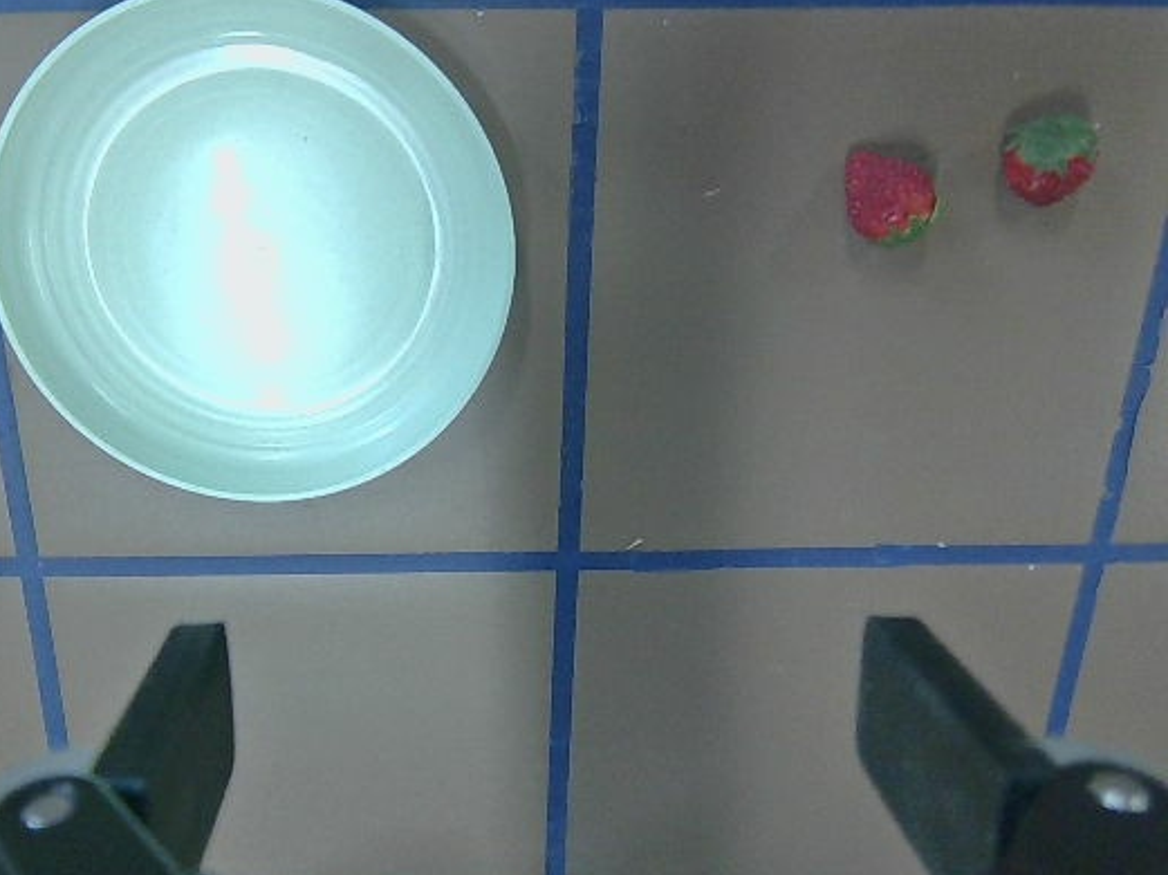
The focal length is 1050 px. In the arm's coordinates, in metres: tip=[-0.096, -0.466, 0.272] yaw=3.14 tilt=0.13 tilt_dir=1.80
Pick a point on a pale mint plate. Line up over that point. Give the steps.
Pale mint plate: pixel (249, 234)
Spot straight below the gripper: (491, 267)
Gap right in the image ≈ -0.094 m
Gap up in the image ≈ 0.013 m
Image right, in the arm's axes = (cos(yaw), sin(yaw)) = (cos(3.14), sin(3.14)) = (-1.000, 0.002)
Image up, in the arm's axes = (-sin(yaw), cos(yaw)) = (-0.002, -1.000)
Move = gap right × image right + gap up × image up = -0.094 × (-1.000, 0.002) + 0.013 × (-0.002, -1.000) = (0.094, -0.013) m
New position = tip + move = (-0.096, -0.466) + (0.094, -0.013) = (-0.002, -0.479) m
Length of the move = √(0.094² + (-0.013)²) = 0.095 m
Lined up before moving (within 0.02 m)? 0.095 ≥ 0.02, so no
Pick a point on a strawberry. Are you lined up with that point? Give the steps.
Strawberry: pixel (1050, 153)
Spot straight below the gripper: (491, 267)
Gap right in the image ≈ 0.203 m
Gap up in the image ≈ 0.040 m
Image right, in the arm's axes = (cos(yaw), sin(yaw)) = (cos(3.14), sin(3.14)) = (-1.000, 0.002)
Image up, in the arm's axes = (-sin(yaw), cos(yaw)) = (-0.002, -1.000)
Move = gap right × image right + gap up × image up = 0.203 × (-1.000, 0.002) + 0.040 × (-0.002, -1.000) = (-0.203, -0.040) m
New position = tip + move = (-0.096, -0.466) + (-0.203, -0.040) = (-0.299, -0.506) m
Length of the move = √((-0.203)² + (-0.040)²) = 0.207 m
Lined up (within 0.02 m)? 0.207 ≥ 0.02, so no
